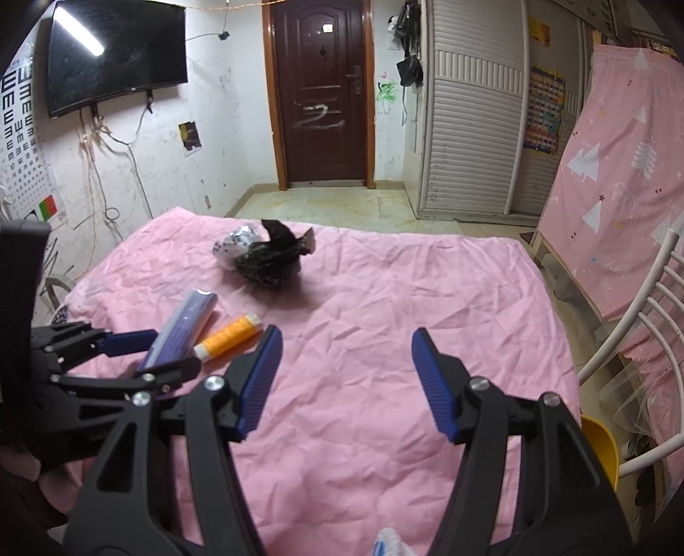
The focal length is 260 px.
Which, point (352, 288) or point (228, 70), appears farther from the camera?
point (228, 70)

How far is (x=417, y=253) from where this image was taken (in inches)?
10.09

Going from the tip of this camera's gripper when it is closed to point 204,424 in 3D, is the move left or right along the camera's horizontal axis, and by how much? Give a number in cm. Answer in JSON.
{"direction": "left", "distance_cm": 4.0}

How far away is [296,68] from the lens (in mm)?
1726

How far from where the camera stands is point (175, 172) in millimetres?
1222

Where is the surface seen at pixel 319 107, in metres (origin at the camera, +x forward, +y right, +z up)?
(1.954, -0.235, 1.392)

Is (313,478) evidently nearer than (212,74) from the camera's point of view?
Yes

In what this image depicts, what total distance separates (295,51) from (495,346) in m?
2.44

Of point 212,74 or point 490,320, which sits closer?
point 490,320

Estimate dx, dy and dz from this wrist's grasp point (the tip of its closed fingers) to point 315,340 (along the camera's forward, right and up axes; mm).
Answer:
(59, -24, -15)

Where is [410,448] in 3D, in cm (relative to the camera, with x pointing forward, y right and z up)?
(11.9, 3.5, -10.0)

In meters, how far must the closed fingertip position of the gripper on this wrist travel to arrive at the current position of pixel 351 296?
0.10

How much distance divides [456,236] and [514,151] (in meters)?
1.78

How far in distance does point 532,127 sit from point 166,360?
221.1 cm

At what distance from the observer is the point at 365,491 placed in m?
0.10

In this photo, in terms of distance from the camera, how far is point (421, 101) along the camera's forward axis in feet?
4.59

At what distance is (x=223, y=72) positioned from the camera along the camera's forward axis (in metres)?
1.49

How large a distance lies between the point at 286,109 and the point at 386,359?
7.782 feet

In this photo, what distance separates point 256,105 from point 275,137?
1.171 ft

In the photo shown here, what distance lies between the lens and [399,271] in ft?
0.80

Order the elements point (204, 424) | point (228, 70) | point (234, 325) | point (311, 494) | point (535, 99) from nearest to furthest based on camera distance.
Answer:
point (204, 424) < point (311, 494) < point (234, 325) < point (535, 99) < point (228, 70)

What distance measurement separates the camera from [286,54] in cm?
163.6

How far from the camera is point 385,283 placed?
0.23 meters

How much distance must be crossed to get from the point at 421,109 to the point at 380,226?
2.842 feet

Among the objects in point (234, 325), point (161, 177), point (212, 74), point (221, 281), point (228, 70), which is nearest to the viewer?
point (234, 325)

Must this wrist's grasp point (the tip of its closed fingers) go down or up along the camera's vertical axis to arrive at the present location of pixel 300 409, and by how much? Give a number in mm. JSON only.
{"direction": "down", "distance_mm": 50}

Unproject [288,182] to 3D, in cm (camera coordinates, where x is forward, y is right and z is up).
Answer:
(238.7, -55.6, 83.3)
